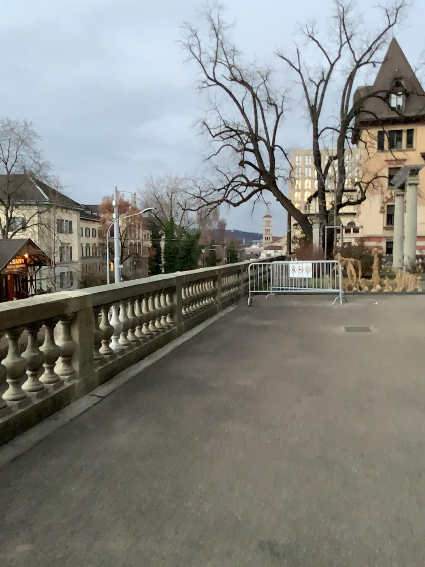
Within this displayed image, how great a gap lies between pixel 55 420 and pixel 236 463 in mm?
1761

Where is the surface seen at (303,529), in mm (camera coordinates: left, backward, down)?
(-487, -2488, 1338)

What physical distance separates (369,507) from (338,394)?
200 cm

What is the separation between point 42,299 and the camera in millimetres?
4059

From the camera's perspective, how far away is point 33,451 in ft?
11.6

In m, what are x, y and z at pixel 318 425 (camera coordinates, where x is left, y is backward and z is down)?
(-0.89, -3.88, 1.23)

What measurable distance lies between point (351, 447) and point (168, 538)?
1.60 m

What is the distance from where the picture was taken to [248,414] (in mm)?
4219

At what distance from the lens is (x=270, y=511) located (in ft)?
8.76

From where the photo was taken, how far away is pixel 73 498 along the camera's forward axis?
2.88 meters

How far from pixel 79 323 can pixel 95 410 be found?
2.99ft

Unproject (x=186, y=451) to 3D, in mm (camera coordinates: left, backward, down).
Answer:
(191, -3494, 1301)

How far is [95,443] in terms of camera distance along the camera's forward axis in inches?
145

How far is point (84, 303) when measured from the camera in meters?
4.82

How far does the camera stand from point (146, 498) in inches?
113

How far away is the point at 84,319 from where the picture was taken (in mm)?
4859
